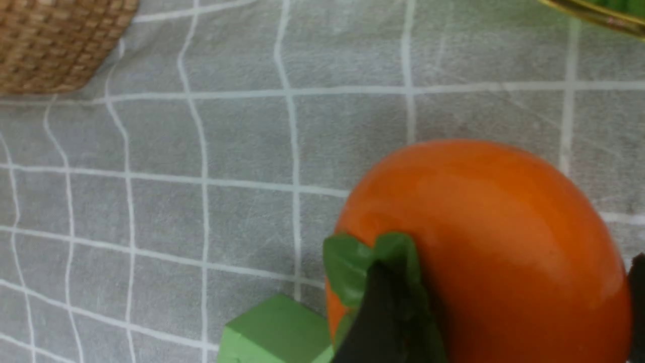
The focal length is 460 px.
(1) Which sits in front relative to the camera, pixel (468, 124) or pixel (395, 220)? Return JSON.
Solution: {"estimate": "pixel (395, 220)"}
(2) From pixel (395, 220), how far is pixel (229, 305) (mm)? Return JSON.
Solution: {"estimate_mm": 135}
(3) So how far away from us is pixel (229, 305) in this picture (mm)? Return JSON.
Solution: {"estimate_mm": 215}
(4) Say whether pixel (61, 206) is located less than 100 millimeters from the camera that shot this. Return JSON.
Solution: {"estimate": false}
(5) which one is more distant pixel (252, 60) or pixel (148, 102)
Return JSON.
Solution: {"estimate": "pixel (148, 102)"}
(6) How far from the camera would you say pixel (127, 183) is (mm)? Return JSON.
Solution: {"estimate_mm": 235}
